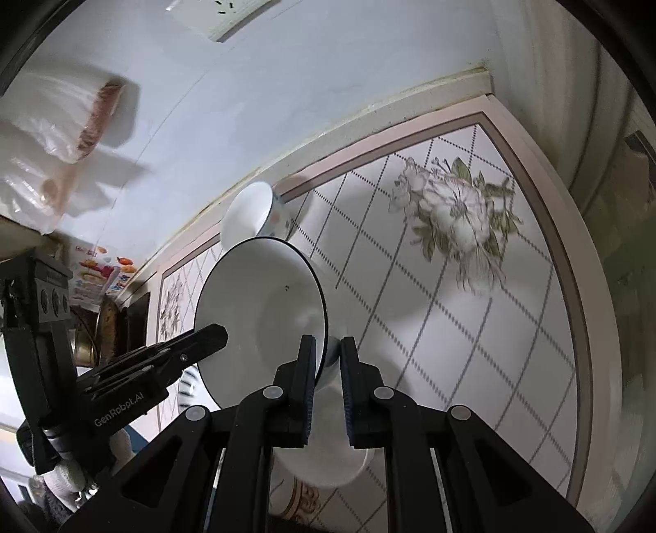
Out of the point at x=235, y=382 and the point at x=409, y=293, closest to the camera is the point at x=235, y=382.
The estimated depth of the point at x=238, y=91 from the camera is 26.0 centimetres.
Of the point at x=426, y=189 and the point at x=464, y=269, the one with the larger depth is the point at x=426, y=189.
